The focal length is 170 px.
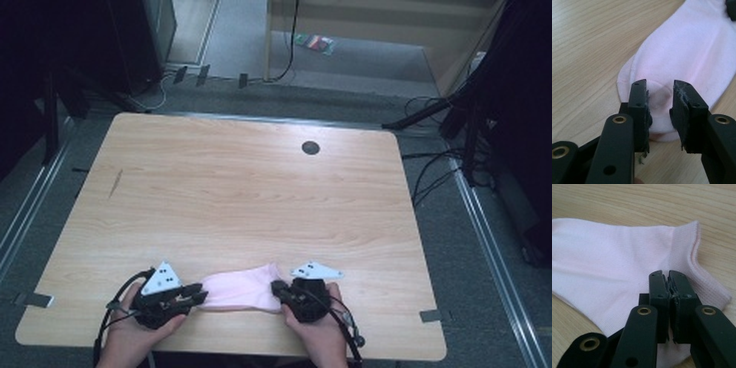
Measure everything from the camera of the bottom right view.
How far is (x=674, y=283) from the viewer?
8.5 cm

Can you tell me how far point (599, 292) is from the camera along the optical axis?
113mm

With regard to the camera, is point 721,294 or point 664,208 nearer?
point 721,294

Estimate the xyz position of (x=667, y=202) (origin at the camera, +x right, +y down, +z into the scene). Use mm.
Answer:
(22, -69, 156)

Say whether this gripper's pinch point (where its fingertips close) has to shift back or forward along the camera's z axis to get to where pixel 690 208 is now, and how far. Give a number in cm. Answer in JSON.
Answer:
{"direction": "forward", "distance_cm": 3.2}

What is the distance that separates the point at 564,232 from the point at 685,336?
0.15 m

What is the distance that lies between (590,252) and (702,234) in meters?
0.09

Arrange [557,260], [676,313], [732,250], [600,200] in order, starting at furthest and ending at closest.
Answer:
[600,200]
[557,260]
[732,250]
[676,313]

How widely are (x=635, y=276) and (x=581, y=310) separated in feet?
0.14

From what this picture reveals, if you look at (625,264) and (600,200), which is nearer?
(625,264)

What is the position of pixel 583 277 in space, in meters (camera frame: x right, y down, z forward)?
(-0.046, 0.001, 0.129)

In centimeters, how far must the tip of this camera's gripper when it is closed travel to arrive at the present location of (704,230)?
5.6

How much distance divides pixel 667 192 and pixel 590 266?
0.340ft

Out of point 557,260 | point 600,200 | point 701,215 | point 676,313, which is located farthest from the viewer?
point 600,200

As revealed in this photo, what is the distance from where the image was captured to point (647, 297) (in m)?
0.09

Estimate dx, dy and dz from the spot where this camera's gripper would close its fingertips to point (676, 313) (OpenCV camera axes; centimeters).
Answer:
(0.0, 1.1, -3.8)

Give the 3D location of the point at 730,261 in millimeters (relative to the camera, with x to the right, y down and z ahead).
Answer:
(59, -10, 110)

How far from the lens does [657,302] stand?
0.07 m

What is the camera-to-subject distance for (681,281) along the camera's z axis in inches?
3.35

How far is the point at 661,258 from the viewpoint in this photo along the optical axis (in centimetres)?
11.0

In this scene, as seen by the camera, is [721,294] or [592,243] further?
[592,243]

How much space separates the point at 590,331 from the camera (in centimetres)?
10.3

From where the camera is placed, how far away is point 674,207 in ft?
0.49

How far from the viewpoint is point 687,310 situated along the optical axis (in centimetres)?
7.2

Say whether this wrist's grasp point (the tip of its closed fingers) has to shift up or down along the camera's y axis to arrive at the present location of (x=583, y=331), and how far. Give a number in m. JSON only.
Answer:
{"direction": "down", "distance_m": 0.032}

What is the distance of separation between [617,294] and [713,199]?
0.11m

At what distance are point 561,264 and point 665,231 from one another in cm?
10.1
